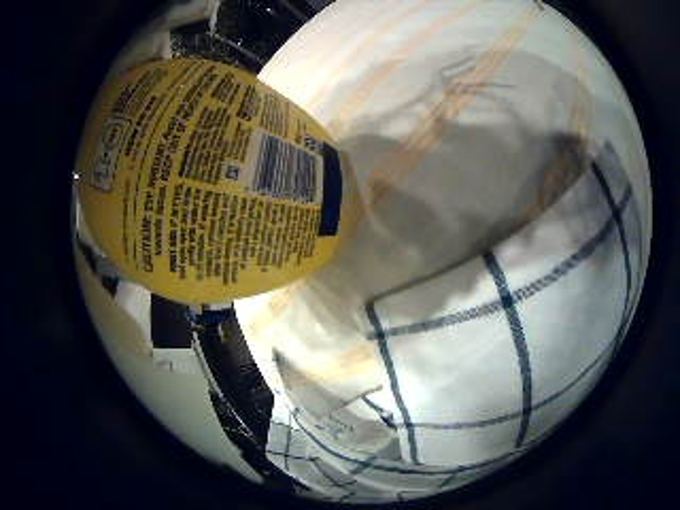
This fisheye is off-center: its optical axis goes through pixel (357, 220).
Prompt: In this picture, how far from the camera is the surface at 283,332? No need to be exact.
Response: 10 centimetres

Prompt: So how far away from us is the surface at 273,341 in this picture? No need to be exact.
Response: 11 centimetres

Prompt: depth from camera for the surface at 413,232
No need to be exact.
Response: 7 centimetres

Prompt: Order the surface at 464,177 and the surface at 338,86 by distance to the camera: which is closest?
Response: the surface at 464,177

